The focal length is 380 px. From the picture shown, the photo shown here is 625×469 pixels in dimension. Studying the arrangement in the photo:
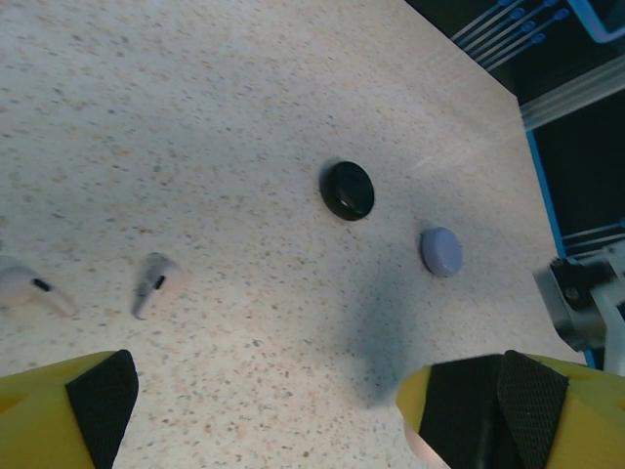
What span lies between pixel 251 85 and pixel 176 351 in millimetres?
197

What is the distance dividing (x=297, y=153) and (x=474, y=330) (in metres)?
0.259

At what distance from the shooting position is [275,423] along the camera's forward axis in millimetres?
223

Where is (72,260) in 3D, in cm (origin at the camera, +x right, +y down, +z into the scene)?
(-11.5, 1.3, 18.0)

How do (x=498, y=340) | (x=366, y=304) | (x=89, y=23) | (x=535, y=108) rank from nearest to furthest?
(x=89, y=23)
(x=366, y=304)
(x=498, y=340)
(x=535, y=108)

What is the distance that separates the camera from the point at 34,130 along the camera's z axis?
0.607ft

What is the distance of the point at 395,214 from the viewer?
360mm

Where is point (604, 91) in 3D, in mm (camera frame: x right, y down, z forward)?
(513, -250, 660)

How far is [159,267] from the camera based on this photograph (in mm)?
206

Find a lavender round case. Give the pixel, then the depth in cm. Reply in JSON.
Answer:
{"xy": [440, 252], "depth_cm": 35.6}

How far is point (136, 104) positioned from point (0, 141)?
72 mm

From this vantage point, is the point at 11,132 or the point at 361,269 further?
the point at 361,269

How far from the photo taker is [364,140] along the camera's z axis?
362 millimetres

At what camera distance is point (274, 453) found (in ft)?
0.712

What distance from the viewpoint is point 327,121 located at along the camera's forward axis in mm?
334

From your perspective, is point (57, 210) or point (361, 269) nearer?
point (57, 210)

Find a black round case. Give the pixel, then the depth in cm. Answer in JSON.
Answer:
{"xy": [348, 190], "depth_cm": 29.4}

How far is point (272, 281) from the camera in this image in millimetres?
250

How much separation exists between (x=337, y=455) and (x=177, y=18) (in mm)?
312
